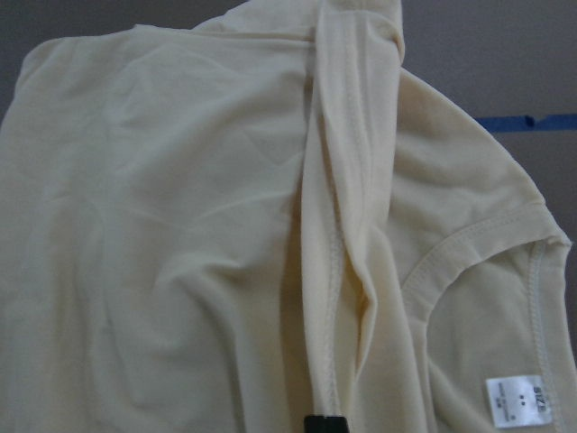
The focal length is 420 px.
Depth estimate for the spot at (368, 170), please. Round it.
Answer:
0.19 metres.
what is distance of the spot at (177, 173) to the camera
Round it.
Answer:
0.21 metres.
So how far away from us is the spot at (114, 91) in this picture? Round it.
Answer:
0.24 metres.
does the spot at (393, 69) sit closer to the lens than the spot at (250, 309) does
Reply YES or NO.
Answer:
NO.
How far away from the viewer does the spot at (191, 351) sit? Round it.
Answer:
0.18 metres.
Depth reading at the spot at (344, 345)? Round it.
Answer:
0.17 metres.
